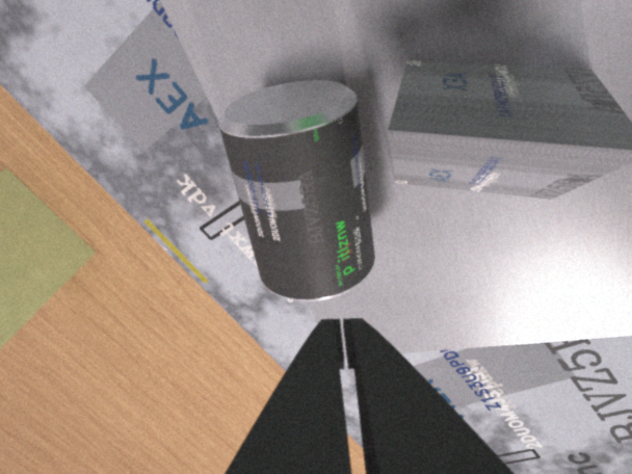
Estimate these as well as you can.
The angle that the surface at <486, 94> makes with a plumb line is 0°.
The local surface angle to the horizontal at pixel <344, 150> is 61°.
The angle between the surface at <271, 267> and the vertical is 65°.
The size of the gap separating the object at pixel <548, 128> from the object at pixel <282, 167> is 1.5 cm.
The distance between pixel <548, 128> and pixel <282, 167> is 11.5 cm.
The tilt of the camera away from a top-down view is 37°.
